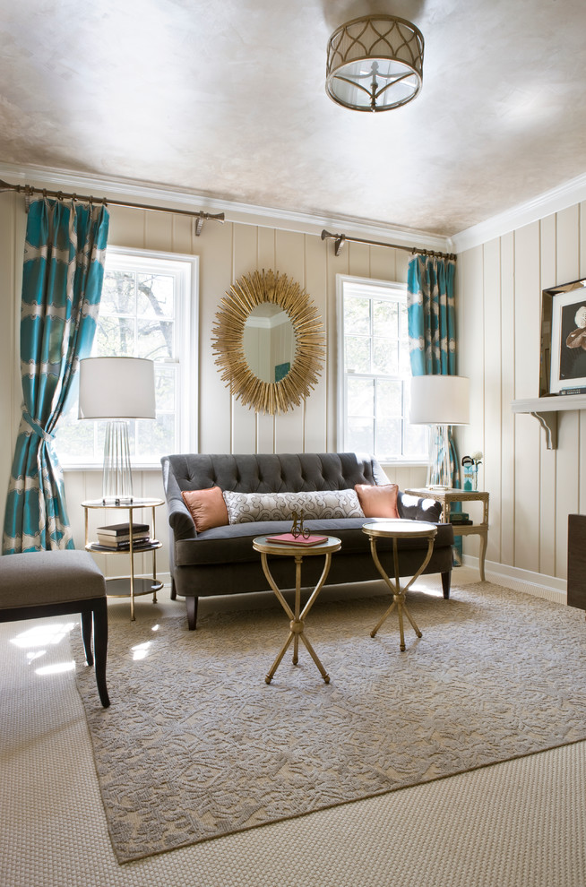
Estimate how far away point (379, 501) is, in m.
4.080
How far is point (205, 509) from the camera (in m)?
3.590
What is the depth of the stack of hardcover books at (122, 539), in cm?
343.6
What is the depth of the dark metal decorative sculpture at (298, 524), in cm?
260.5
